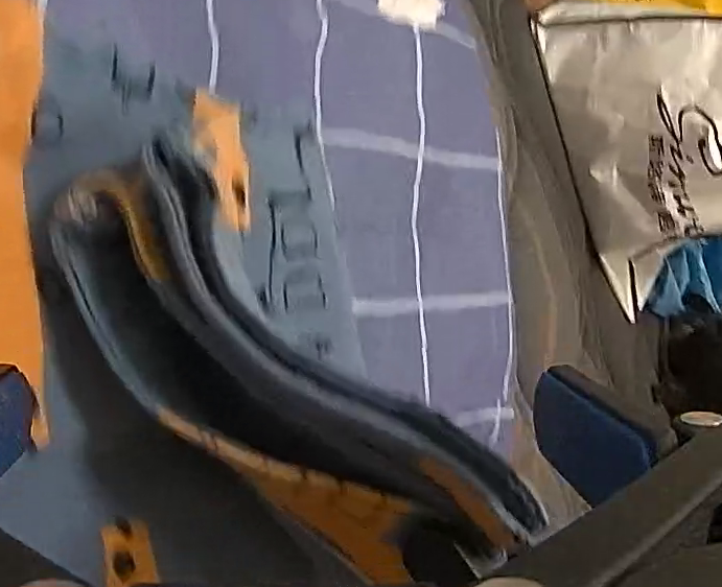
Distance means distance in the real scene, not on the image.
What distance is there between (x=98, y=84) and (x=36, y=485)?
0.097 meters

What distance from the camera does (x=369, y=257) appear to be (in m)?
0.291

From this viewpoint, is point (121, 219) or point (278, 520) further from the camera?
point (278, 520)

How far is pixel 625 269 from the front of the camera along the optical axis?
0.803 m

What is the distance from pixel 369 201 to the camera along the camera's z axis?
0.984ft

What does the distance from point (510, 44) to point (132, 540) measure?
0.606 m

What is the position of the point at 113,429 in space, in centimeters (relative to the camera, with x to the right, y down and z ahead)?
(-5.8, 3.3, 17.7)

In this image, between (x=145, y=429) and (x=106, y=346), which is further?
(x=145, y=429)

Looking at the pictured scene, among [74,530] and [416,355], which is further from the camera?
[416,355]

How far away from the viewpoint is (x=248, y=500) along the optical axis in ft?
0.705

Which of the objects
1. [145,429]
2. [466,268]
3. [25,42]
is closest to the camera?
[25,42]

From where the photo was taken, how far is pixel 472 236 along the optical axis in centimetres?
36.3

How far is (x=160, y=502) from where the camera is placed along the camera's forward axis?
187 mm

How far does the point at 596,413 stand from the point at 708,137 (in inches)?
25.07

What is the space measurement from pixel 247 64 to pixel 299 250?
0.065 meters

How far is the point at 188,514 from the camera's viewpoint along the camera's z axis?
19.4 centimetres

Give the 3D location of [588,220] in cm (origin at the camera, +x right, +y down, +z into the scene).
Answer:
(22.7, -6.8, 75.3)

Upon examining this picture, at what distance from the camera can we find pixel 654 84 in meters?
0.690

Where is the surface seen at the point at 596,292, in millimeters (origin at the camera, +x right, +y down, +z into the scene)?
(229, 4, 737)

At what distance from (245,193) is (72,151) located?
0.209 feet

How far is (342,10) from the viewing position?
314 mm

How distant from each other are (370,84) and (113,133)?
161 mm

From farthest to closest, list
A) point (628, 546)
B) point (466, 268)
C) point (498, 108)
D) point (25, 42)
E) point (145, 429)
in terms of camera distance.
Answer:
1. point (498, 108)
2. point (466, 268)
3. point (145, 429)
4. point (25, 42)
5. point (628, 546)
